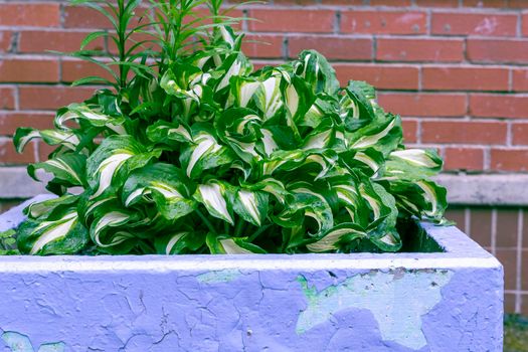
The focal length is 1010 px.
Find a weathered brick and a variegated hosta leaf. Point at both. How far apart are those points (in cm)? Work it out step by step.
Weathered brick: at (384, 22), depth ≈ 286.2 cm
Variegated hosta leaf: at (115, 162), depth ≈ 198.2 cm
Offset across the image ≈ 75.7 cm
Depth offset = 286.2 − 198.2 = 88.0 cm
Distance = √(offset across the image² + depth offset²) = √(75.7² + 88.0²) = 116.1 cm
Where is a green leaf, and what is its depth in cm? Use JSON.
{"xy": [160, 190], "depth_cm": 195.6}
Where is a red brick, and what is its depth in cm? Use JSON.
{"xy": [423, 104], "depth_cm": 289.1}
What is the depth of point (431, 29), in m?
2.867
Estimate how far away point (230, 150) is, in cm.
200.3
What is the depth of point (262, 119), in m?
2.099
